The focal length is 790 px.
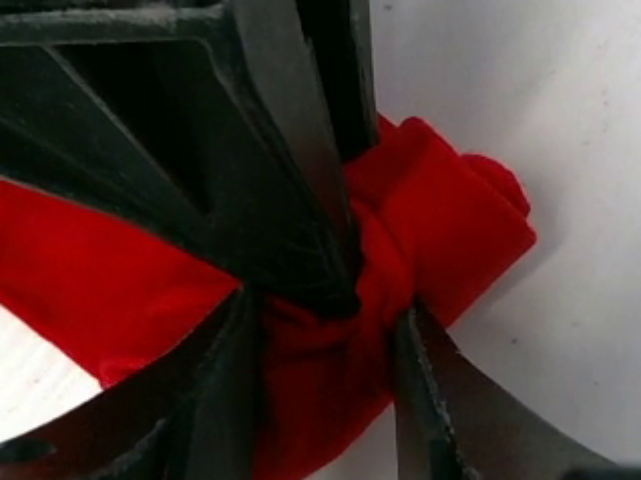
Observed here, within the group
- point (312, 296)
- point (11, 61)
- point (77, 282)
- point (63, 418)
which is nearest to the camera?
point (63, 418)

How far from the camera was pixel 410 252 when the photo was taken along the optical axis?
142mm

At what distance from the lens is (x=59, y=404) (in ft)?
0.597

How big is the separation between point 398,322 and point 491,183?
0.035 m

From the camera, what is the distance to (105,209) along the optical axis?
0.131 meters

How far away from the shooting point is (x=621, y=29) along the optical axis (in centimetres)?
17.0

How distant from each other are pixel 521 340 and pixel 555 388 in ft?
0.040

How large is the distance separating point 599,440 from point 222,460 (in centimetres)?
9.4

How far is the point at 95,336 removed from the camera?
0.163 meters

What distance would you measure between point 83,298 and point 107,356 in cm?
1.3

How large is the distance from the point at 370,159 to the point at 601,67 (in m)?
0.061

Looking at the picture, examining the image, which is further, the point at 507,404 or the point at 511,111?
the point at 511,111

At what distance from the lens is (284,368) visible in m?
0.147

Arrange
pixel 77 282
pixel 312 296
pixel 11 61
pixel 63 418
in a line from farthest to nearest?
1. pixel 77 282
2. pixel 312 296
3. pixel 11 61
4. pixel 63 418

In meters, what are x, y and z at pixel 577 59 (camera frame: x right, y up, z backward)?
(0.057, 0.040, -0.171)

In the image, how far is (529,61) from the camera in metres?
0.173

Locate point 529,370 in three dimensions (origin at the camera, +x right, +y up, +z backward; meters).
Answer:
(0.044, -0.028, -0.165)

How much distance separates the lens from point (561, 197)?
0.168 m

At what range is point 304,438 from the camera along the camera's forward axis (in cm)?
14.9

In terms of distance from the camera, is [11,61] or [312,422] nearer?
[11,61]

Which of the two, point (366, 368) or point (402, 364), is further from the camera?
point (366, 368)

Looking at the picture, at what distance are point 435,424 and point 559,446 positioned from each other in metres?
0.014

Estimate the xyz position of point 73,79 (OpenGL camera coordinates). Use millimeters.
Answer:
(-33, 22, -107)
